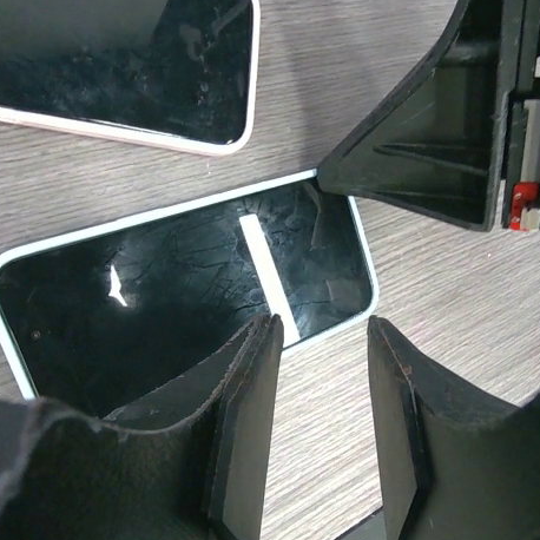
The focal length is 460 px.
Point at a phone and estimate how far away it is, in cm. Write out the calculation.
Pixel: (107, 310)
Edges: (3, 348), (365, 242)
Apparent span = √((365 − 3)² + (348 − 242)²) = 377 px
True span ≈ 15.2 cm
Distance = focal length × true span ÷ apparent span = 460 × 15.2 ÷ 377 = 18.5 cm
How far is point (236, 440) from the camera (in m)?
0.084
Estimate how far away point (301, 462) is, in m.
0.224
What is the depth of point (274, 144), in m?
0.211
